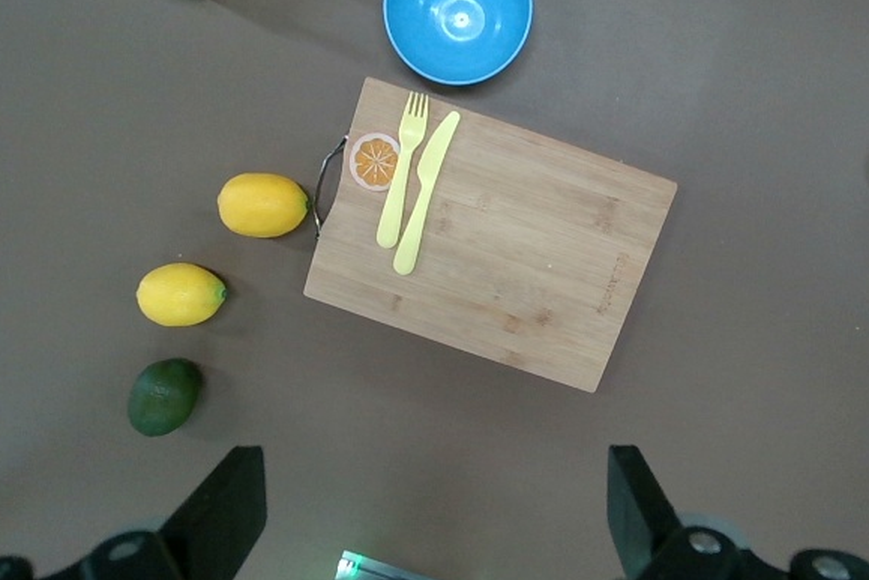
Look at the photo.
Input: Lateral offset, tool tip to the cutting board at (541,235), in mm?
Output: right by 77 millimetres
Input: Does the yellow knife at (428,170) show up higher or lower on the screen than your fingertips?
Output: higher
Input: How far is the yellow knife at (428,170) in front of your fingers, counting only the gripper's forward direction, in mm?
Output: 430 millimetres
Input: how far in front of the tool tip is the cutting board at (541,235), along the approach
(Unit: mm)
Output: 435 millimetres
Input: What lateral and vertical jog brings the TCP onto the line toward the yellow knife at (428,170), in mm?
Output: left by 37 millimetres, then up by 92 millimetres
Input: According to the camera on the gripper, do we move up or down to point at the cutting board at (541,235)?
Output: up
